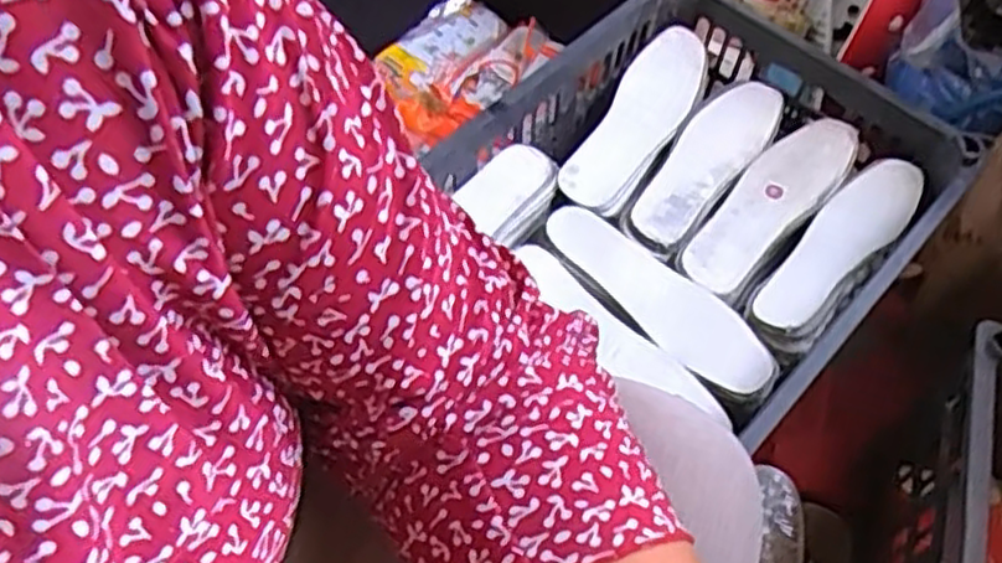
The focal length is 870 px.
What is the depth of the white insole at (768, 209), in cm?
78.6
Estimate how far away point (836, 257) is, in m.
0.736
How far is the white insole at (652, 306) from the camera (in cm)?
73.1
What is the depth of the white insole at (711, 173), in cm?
80.4
